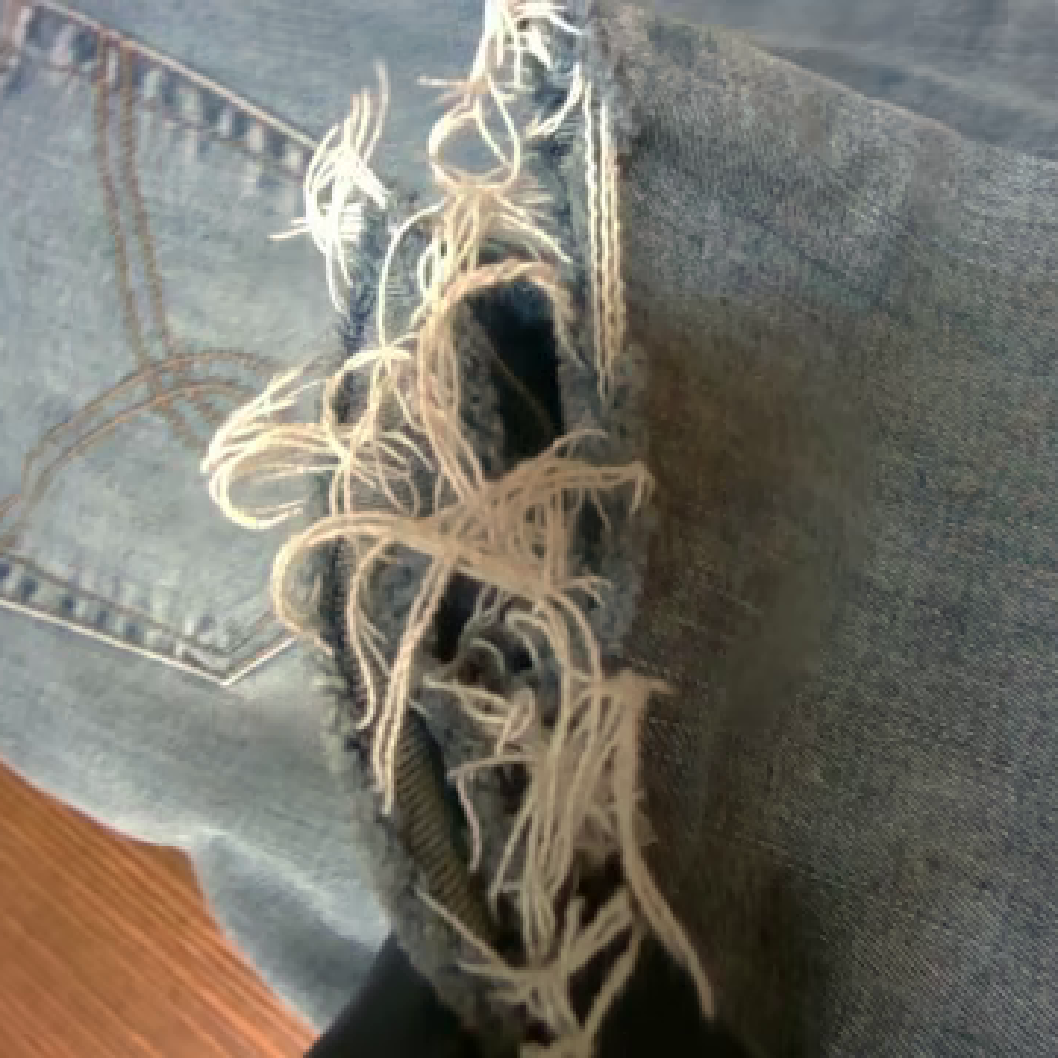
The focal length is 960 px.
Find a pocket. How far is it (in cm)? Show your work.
Location: (130, 304)
Edges: (36, 614), (199, 77)
Size in the image = sqrt((199 - 36)**2 + (614 - 77)**2) = 561 px
Actual size ~ 12.7 cm
Distance from the camera = focal length * actual size / size in the image = 960 * 12.7 / 561 = 21.7 cm
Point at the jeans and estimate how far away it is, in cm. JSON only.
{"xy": [1050, 265], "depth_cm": 16.8}
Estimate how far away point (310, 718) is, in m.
0.202
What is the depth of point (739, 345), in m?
0.182
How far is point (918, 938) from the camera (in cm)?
16.9
